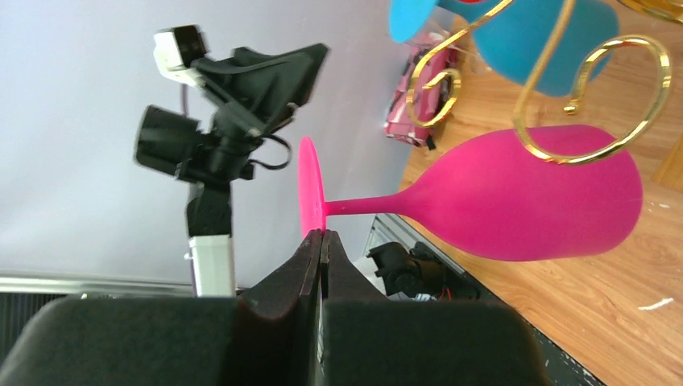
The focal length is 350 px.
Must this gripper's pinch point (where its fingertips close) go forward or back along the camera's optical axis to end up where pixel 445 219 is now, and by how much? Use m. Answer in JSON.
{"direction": "forward", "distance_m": 0.033}

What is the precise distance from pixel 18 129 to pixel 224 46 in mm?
411

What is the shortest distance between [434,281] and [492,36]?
0.453 meters

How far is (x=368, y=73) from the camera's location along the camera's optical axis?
32.16 inches

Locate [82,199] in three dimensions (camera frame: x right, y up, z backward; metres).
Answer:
(-0.531, -0.019, -0.712)

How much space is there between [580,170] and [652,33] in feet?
1.285

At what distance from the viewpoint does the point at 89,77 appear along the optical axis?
2.122 ft

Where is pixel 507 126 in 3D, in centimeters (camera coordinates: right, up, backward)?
(28.9, 11.0, -58.9)

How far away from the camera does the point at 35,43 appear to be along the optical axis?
0.605 m

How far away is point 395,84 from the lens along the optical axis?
0.846m

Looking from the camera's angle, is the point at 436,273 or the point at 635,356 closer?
the point at 635,356

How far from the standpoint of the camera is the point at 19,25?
592mm

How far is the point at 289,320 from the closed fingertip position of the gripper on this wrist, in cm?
10.1

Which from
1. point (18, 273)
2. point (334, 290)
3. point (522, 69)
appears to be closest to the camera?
point (334, 290)

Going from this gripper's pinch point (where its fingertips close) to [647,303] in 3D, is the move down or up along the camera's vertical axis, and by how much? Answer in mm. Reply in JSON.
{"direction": "down", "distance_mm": 103}

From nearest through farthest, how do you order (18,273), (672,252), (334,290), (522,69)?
(334,290), (522,69), (672,252), (18,273)

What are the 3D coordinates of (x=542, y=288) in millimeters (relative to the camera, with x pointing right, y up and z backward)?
(287, -137, -482)

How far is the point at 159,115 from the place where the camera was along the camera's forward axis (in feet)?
1.265

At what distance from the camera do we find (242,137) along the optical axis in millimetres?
392

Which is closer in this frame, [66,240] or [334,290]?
[334,290]

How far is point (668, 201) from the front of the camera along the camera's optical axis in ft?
1.214

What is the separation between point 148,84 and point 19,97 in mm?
215

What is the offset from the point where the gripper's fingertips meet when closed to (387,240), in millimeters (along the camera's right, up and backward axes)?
(129, -107, -727)

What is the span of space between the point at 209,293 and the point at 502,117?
1.834 feet

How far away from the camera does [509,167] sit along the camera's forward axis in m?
0.179

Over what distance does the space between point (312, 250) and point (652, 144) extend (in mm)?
467

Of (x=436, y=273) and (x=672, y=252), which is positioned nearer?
(x=672, y=252)
